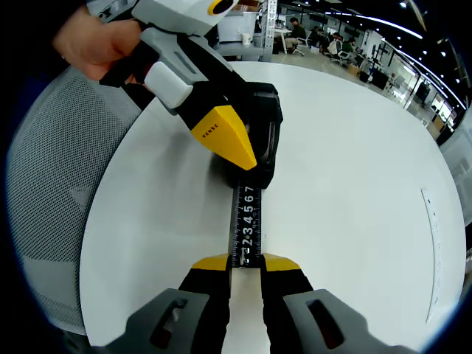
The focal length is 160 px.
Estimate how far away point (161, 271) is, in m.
0.114
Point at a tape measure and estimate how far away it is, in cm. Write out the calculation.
Position in the image: (246, 221)
Endpoints: (231, 224), (260, 224)
Span in the image = 260 - 231 = 29 px
True span ≈ 2.3 cm
Depth = focal length * true span / span in the image = 160 * 2.3 / 29 = 12.7 cm
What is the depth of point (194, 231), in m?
0.135
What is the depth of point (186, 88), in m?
0.076
